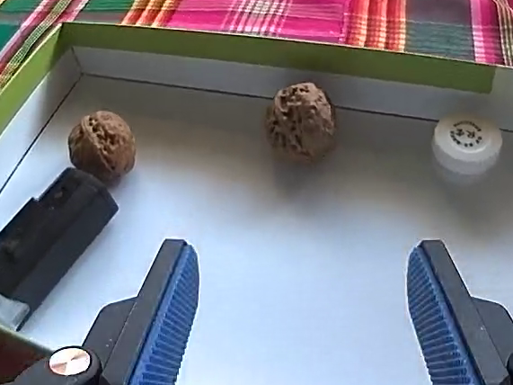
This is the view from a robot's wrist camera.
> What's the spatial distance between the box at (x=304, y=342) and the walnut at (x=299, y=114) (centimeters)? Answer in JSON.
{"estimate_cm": 8.4}
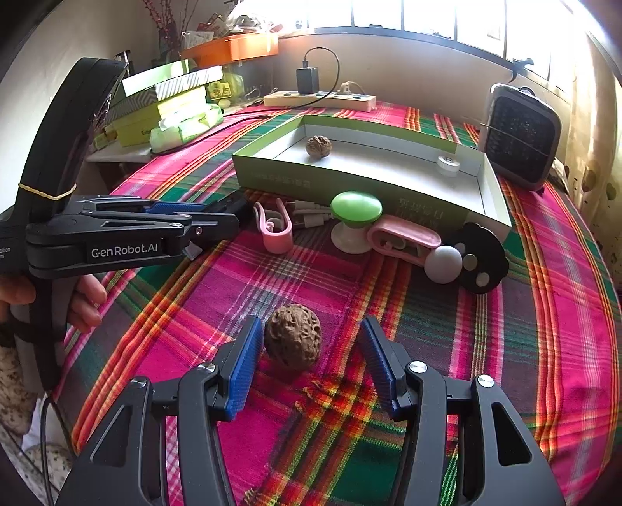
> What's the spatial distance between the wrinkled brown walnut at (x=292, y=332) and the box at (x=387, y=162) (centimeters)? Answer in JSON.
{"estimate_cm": 22.6}
